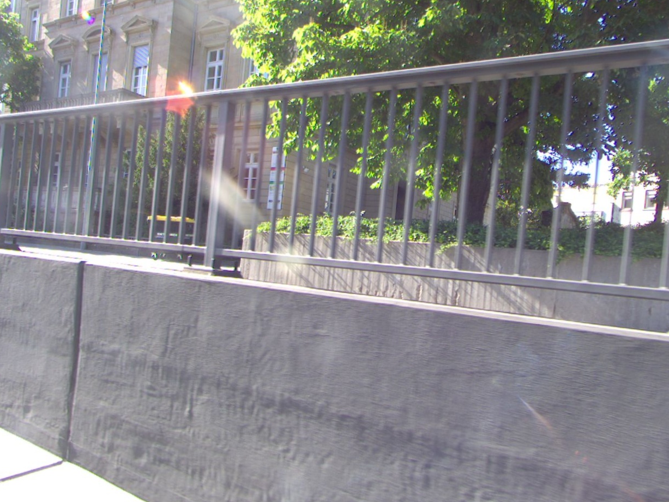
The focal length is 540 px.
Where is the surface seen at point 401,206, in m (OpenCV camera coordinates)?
(3.41, -2.16, 27.26)

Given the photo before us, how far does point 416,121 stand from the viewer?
2424 millimetres

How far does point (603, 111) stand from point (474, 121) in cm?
50

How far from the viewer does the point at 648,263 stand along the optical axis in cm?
663

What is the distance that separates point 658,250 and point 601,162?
18.8ft

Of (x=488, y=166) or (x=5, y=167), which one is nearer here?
(x=5, y=167)

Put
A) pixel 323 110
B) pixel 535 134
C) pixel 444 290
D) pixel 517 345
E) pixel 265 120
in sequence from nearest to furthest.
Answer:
1. pixel 535 134
2. pixel 323 110
3. pixel 265 120
4. pixel 517 345
5. pixel 444 290

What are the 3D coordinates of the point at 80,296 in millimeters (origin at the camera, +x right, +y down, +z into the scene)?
(-1462, 253, 3162)

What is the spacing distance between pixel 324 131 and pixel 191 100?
0.93m

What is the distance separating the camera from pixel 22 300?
343cm

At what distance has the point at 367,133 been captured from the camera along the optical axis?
2555mm

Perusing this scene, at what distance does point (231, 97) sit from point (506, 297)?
18.4ft

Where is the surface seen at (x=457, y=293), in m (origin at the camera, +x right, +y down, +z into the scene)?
(1.84, 0.62, 7.95)

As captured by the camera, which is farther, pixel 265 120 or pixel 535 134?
pixel 265 120

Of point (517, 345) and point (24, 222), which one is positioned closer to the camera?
point (24, 222)

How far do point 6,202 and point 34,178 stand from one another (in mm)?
476

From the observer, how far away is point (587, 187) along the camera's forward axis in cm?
2068

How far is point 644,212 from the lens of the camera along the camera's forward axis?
5393 centimetres

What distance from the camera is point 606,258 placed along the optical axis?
22.8 ft

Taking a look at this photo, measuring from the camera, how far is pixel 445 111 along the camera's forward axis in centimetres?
236

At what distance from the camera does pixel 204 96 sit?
3124 millimetres

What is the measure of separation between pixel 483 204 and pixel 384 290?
3.64 m

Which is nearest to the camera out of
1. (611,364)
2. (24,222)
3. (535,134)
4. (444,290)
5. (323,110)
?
(535,134)
